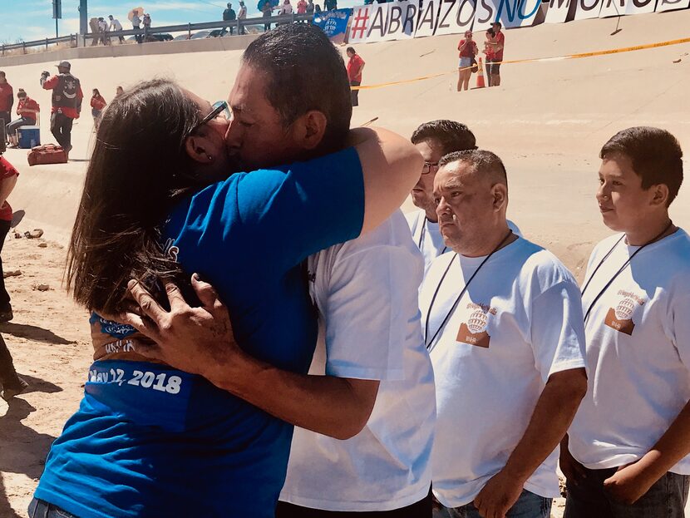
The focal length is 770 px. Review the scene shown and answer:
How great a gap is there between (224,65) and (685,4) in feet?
62.5

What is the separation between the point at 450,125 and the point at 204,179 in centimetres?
228

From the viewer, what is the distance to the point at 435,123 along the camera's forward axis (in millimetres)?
3797

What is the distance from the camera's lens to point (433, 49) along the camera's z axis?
88.9 ft

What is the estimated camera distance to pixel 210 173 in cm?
168

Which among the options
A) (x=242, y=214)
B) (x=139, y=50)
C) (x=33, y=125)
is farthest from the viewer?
(x=139, y=50)

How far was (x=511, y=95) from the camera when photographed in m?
19.6

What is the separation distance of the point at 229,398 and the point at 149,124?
0.59 meters

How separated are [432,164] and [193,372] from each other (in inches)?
94.9

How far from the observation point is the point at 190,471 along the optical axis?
1.47 metres

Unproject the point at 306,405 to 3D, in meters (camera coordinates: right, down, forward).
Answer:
(-0.08, 0.29, 1.53)

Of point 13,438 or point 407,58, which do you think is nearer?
point 13,438

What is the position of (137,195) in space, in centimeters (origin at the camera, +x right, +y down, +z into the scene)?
(-43, -13, 161)

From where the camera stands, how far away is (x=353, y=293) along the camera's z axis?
1590 mm

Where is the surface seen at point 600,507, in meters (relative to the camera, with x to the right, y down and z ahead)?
(0.91, 0.89, 2.76)

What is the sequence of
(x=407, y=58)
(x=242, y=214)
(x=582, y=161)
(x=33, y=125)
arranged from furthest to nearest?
(x=407, y=58) > (x=33, y=125) > (x=582, y=161) > (x=242, y=214)

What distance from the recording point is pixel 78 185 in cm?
1355

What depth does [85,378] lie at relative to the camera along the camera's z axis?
254 inches

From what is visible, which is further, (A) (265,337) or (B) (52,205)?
(B) (52,205)

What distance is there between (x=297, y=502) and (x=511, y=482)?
797mm

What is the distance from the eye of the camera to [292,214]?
1.49m

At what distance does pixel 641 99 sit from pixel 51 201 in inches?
486
